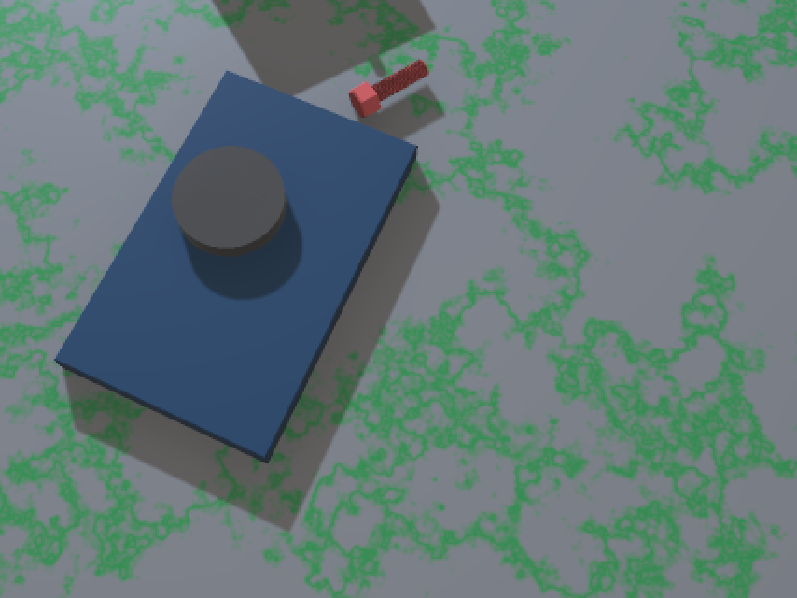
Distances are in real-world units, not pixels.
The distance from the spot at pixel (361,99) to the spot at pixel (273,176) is 52 millimeters.
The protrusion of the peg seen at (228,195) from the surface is 9 millimeters.
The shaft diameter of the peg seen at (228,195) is 43 millimeters.
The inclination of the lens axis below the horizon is 70°.
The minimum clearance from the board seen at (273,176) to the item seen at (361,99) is 6 millimeters.
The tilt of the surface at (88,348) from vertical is 90°.
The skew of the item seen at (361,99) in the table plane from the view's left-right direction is 33°.
